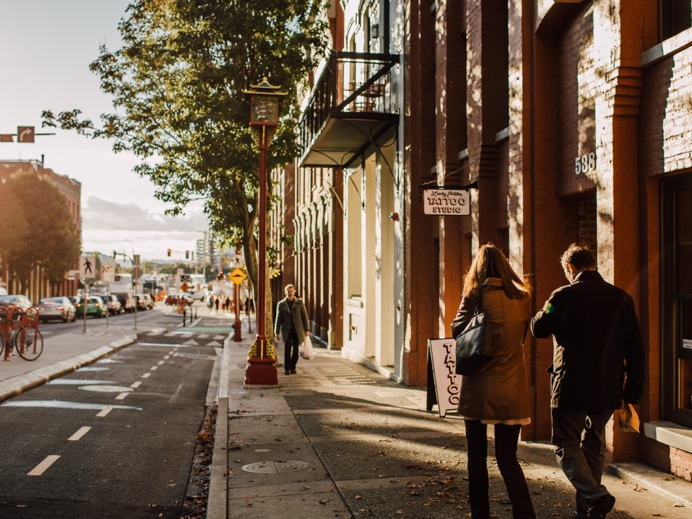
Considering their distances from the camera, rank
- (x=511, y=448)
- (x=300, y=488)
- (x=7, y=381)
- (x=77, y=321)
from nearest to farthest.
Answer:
(x=511, y=448) < (x=300, y=488) < (x=7, y=381) < (x=77, y=321)

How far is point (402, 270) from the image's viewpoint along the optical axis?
16.0 meters

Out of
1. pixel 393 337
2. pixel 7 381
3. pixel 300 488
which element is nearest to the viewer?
pixel 300 488

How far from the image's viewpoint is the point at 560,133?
9381mm

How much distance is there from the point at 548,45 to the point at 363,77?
479 inches

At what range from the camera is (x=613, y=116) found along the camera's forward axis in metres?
7.56

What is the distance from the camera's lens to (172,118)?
80.3ft

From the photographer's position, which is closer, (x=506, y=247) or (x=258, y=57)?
(x=506, y=247)

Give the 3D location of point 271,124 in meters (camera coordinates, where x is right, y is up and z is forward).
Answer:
(-1.41, 2.56, 15.79)

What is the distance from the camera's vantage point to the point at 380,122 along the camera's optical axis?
17.3 meters

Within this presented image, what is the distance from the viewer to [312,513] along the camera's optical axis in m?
6.43

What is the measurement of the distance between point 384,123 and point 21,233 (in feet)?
151

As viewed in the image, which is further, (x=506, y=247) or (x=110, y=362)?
(x=110, y=362)

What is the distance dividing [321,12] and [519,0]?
19.6m

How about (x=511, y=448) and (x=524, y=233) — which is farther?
(x=524, y=233)

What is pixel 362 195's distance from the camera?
20.9 meters

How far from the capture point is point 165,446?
1006cm

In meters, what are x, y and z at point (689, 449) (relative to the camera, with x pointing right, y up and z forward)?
(2.78, -1.53, 6.60)

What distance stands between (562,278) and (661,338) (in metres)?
2.41

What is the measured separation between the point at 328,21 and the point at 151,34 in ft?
20.0

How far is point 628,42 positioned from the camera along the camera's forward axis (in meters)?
7.48

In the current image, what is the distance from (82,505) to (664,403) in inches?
202

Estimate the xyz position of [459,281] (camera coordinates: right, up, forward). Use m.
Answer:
(1.89, -0.37, 13.67)
